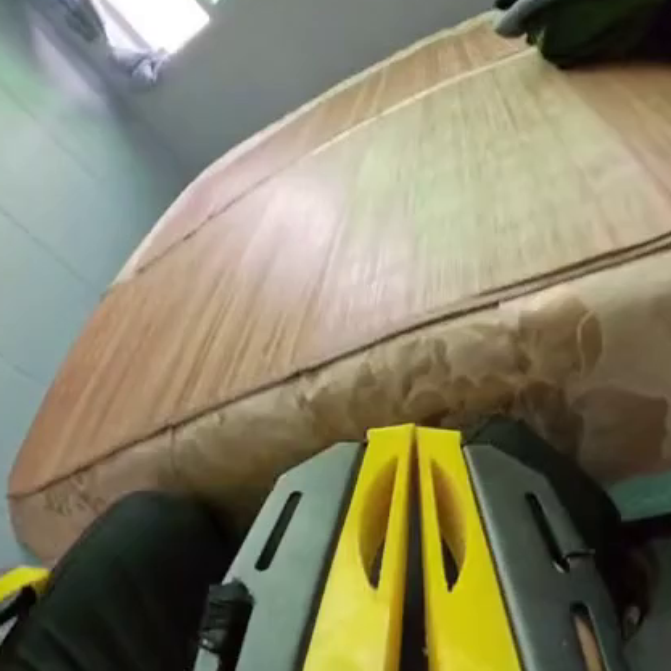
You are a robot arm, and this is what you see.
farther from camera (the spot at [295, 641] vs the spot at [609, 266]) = spot at [609, 266]
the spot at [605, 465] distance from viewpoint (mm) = 329
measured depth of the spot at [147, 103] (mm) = 2398
